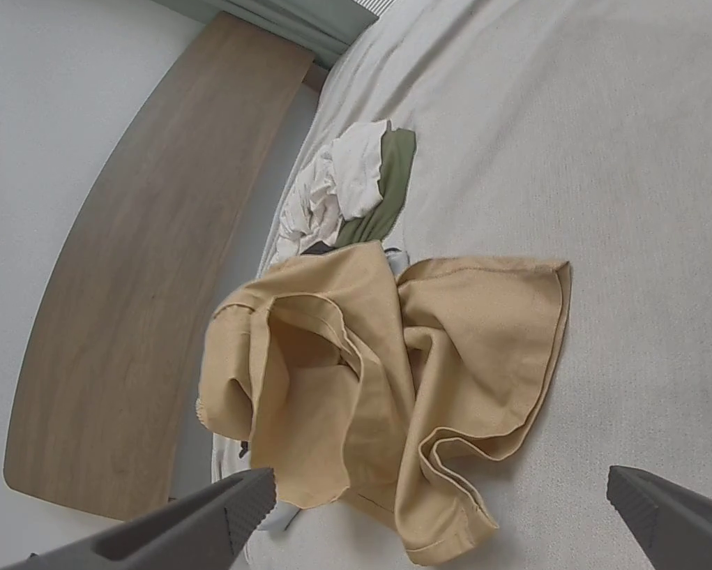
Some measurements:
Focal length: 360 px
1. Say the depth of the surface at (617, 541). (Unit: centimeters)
11.9 centimeters
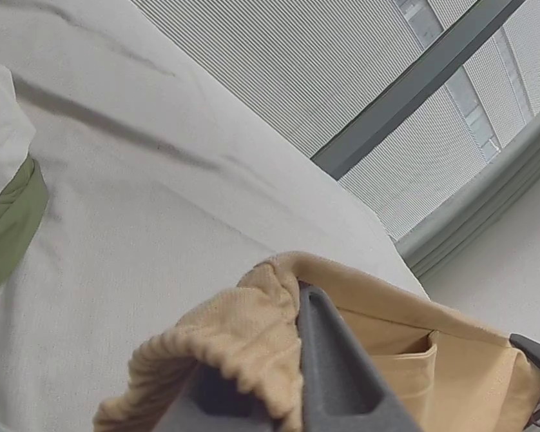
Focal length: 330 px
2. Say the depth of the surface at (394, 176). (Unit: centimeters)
155.6 centimeters
